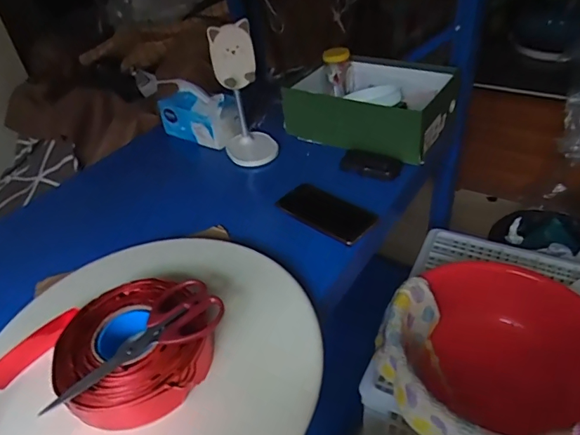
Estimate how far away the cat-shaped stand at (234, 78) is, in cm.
87.5
